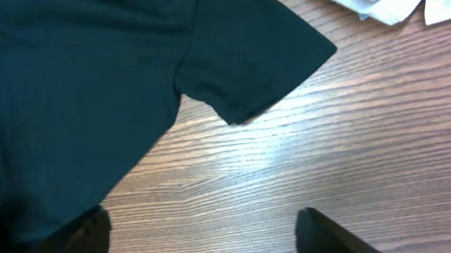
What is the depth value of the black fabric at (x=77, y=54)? 16.1 inches
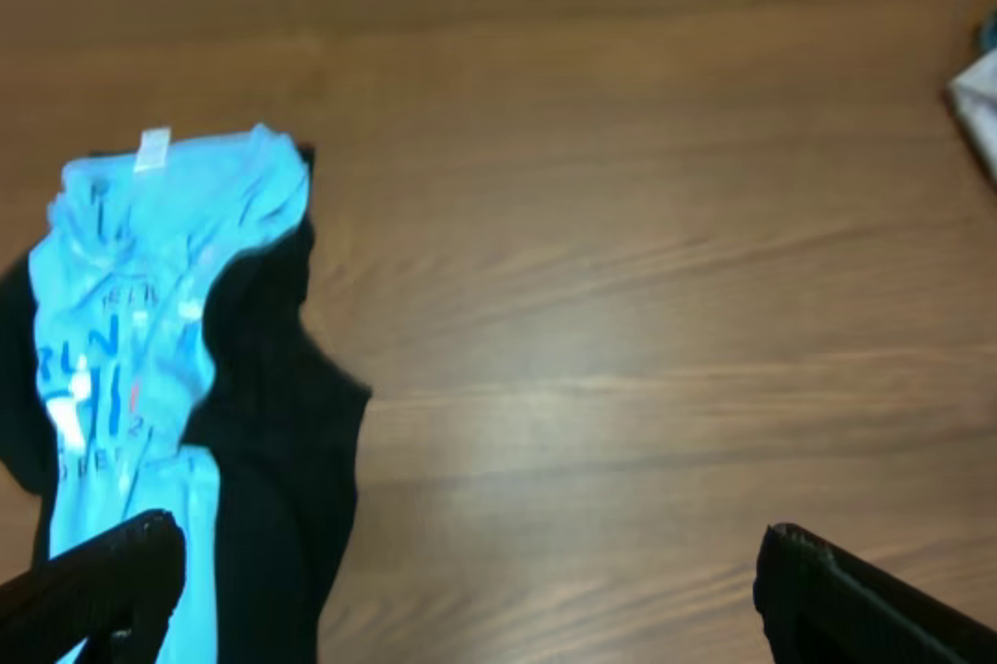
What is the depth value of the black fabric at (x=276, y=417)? 19.2 inches
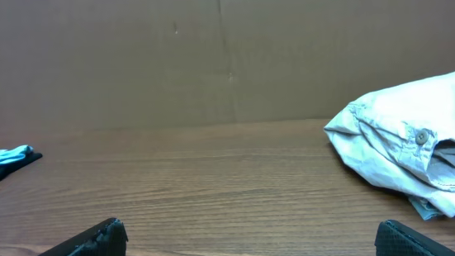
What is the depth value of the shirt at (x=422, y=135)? 12.0 inches
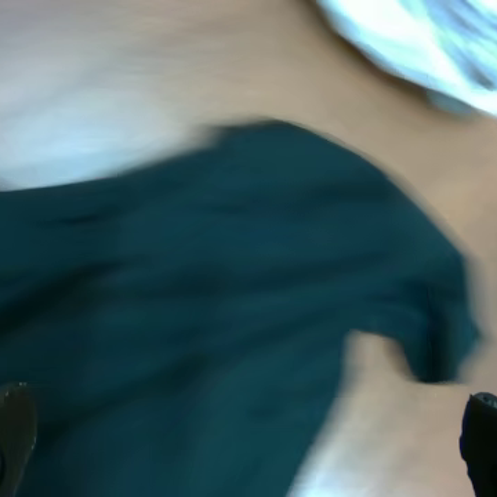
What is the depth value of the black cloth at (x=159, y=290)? 11.8 inches
